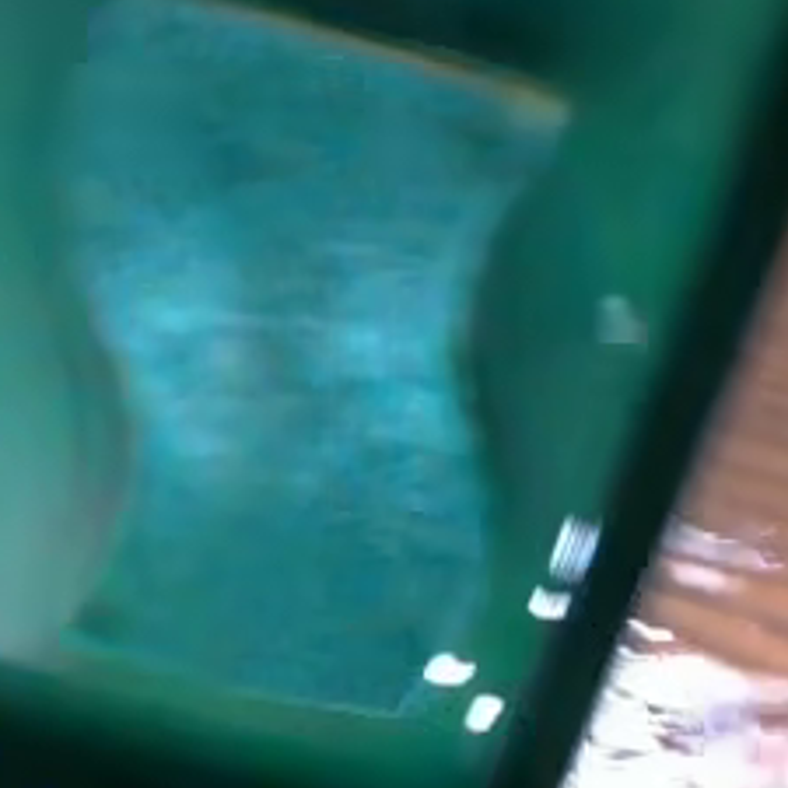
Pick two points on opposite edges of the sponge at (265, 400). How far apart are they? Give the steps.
Real size ~ 11.3 cm
Edge pixels: (217, 684), (330, 28)
Size in pixels = sqrt((330 - 217)**2 + (684 - 28)**2) = 666 px
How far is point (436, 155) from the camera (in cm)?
17.6
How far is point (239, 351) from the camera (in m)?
0.186
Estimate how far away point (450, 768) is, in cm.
24.6
